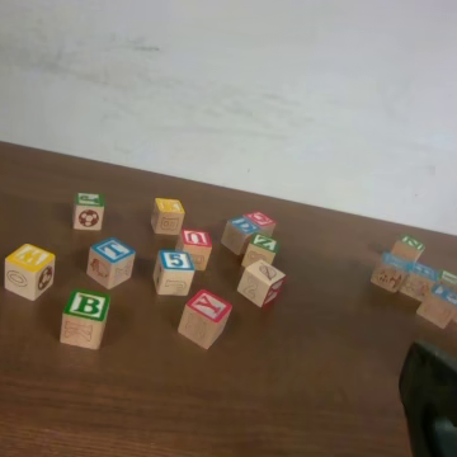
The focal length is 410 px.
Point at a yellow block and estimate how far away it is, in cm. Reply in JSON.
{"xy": [32, 258], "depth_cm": 34.2}
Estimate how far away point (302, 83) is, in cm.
55.9
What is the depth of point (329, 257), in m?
0.52
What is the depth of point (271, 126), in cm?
58.9
